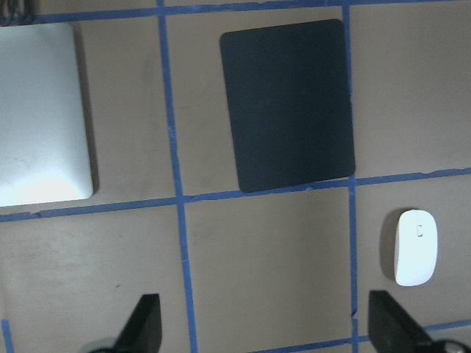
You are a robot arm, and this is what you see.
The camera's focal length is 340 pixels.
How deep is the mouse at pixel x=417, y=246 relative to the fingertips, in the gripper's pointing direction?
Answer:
about 299 millimeters
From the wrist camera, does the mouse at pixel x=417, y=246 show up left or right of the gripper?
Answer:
right
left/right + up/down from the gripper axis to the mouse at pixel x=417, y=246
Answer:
right 233 millimeters, down 71 millimeters
